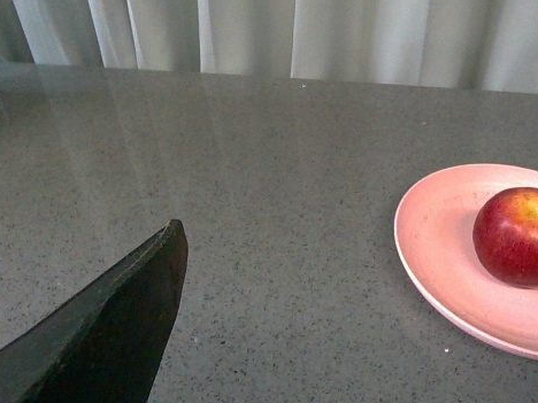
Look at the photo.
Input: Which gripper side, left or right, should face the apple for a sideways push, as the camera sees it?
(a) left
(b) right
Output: (b)
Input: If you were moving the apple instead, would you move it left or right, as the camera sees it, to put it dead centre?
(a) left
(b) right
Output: (a)
